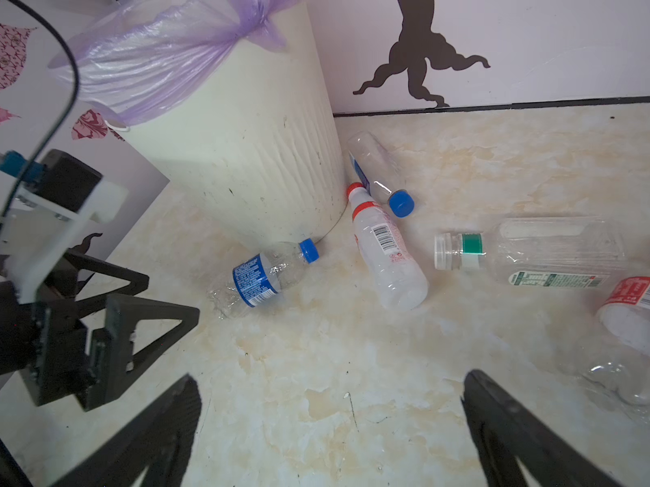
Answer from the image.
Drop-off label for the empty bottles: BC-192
depth from camera for the white red-banded bottle at (386, 253)
[inches]
12.2 inches, roughly.
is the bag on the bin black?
No, the bag on the bin is light purple.
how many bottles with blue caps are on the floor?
There are two bottles with blue caps.
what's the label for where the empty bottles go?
The empty bottles go to BC-192.
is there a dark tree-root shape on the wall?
Yes, there is.
